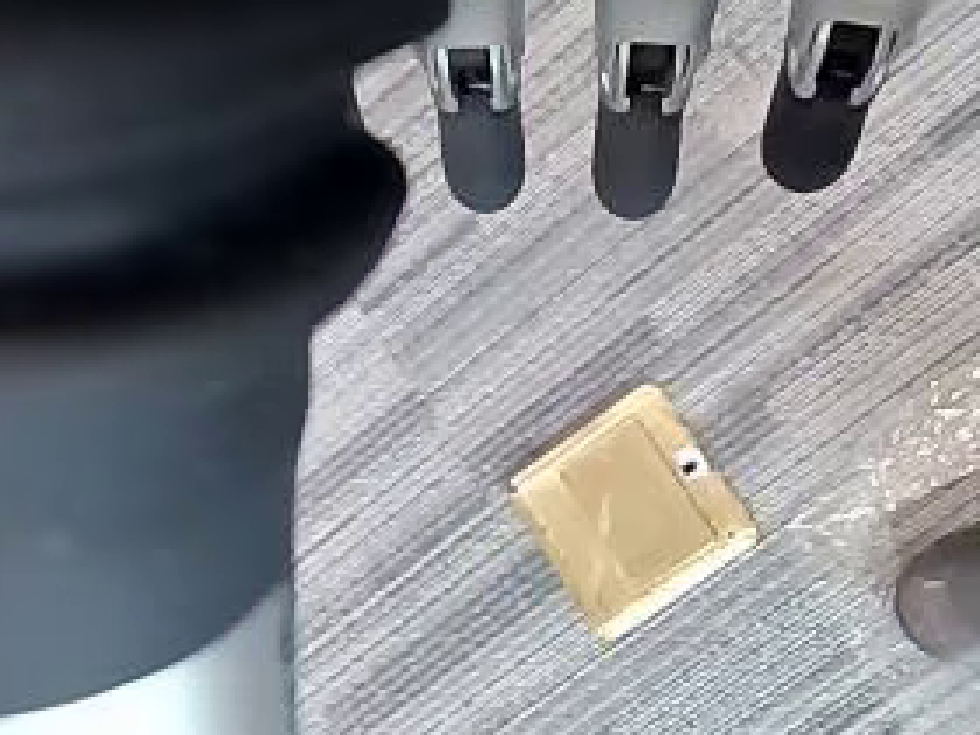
Question: Grasp planning: width of the brass floor plate in cm? Tell me briefly.
Answer: About 10.9 centimetres, judging by the image.

